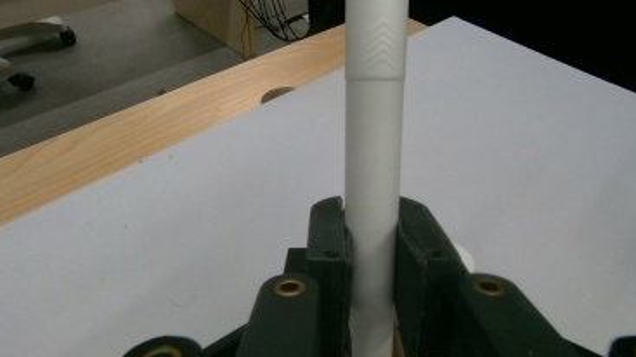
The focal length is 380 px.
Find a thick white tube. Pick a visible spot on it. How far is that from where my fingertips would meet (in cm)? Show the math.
Where the fingertips would meet: at (358, 233), depth ≈ 11.4 cm
Thick white tube: at (369, 45), depth ≈ 8.2 cm
Ahead = object depth - fingertip depth = 8.2 - 11.4 = -3.2 cm
Right of the fingertips ≈ 0.0 cm
Down from the fingertips ≈ -4.3 cm
Total distance = √(ahead² + right² + down²) = √((-3.2)² + 0.0² + (-4.3)²) = 5.4 cm
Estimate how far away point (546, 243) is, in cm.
23.9
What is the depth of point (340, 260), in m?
0.076
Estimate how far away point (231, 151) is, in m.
0.278
